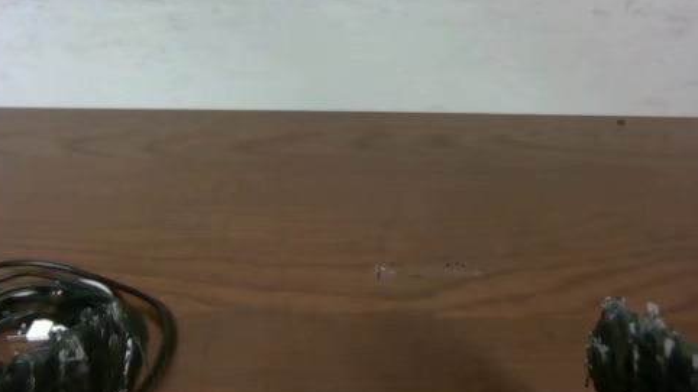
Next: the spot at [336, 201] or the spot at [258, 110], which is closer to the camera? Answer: the spot at [336, 201]
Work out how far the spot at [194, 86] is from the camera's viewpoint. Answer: approx. 599 millimetres
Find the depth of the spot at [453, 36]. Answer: approx. 561 millimetres
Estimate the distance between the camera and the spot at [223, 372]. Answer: approx. 284 millimetres
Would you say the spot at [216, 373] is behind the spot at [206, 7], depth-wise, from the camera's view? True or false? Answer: false
